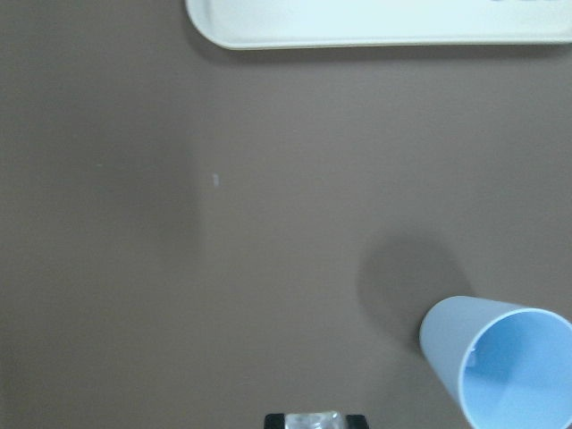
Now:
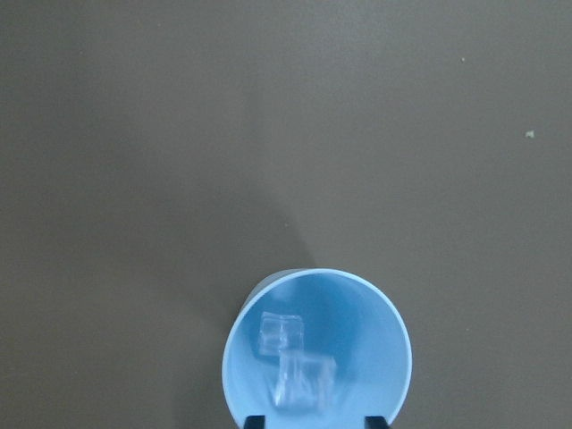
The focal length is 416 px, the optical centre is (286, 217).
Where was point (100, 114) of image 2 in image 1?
[309, 178]
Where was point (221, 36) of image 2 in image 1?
[398, 112]
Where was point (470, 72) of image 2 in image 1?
out of view
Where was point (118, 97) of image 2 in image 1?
[322, 165]
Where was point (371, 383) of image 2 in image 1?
[544, 388]
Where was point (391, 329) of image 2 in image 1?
[570, 349]
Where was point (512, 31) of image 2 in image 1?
out of view
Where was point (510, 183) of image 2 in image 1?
out of view
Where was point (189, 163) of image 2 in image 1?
[376, 214]
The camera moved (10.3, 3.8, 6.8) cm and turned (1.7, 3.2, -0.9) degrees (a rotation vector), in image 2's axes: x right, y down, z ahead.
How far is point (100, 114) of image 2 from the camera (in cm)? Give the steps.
Match in image 1: (309, 178)
Lens distortion: small
Without the rotation = (309, 178) rotated by (-1.7, -3.2, 0.9) degrees = (286, 191)
Parallax in x = 286 - 100 = 186 px
Pixels from centre = 286 - 286 = 0 px
Depth = (focal length × move right - pixels from centre × move ahead) / parallax = (416 × 10.3 - 0 × 6.8) / 186 = (4284.8 - 0) / 186 = 4284.8 / 186 = 23.0 cm
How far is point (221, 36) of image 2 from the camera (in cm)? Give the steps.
Match in image 1: (398, 112)
Lens distortion: small
Without the rotation = (398, 112) rotated by (-1.7, -3.2, 0.9) degrees = (374, 128)
Parallax in x = 374 - 221 = 153 px
Pixels from centre = 374 - 286 = 88 px
Depth = (focal length × move right - pixels from centre × move ahead) / parallax = (416 × 10.3 - 88 × 6.8) / 153 = (4284.8 - 598.4) / 153 = 3686.4 / 153 = 24.1 cm
